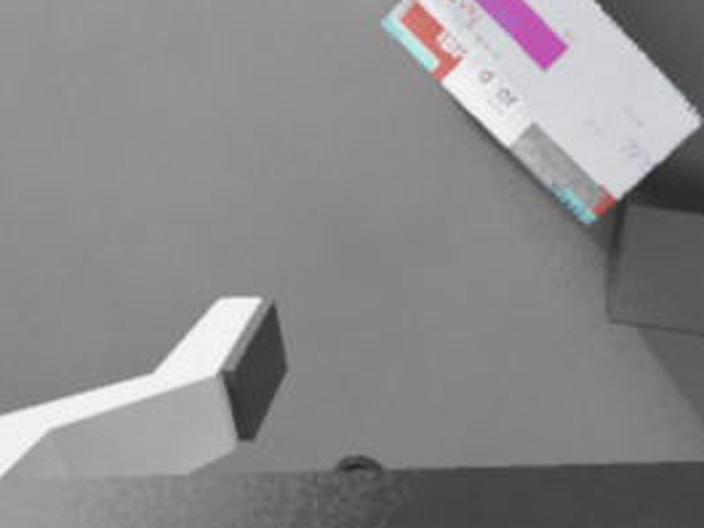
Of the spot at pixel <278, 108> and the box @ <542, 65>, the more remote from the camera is the spot at pixel <278, 108>.
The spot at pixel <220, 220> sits 27.2 centimeters from the camera.
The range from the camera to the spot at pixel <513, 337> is 25.9 centimeters.
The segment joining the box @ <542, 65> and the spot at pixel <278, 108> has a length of 8.6 centimeters.
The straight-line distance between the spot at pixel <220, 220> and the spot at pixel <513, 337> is 10.2 centimeters.
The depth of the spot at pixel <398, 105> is 24.2 centimeters.
